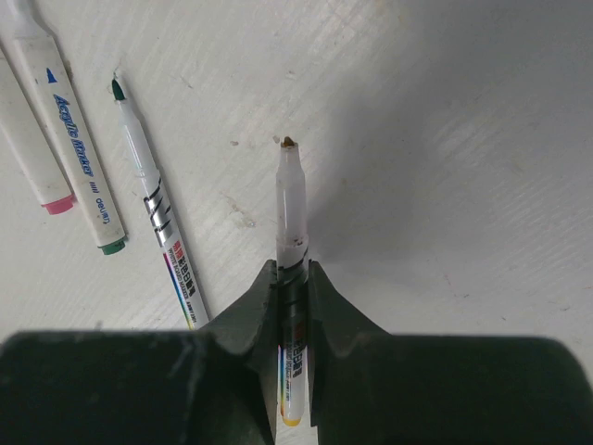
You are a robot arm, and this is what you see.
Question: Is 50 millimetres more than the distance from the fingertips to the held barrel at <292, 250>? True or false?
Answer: true

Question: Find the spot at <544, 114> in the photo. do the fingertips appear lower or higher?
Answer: The fingertips are lower in the photo.

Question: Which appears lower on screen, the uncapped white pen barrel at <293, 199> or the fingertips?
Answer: The fingertips are lower in the photo.

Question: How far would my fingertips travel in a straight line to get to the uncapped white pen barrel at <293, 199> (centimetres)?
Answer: The Euclidean distance from the gripper fingertips to the uncapped white pen barrel at <293, 199> is 4.9 centimetres.

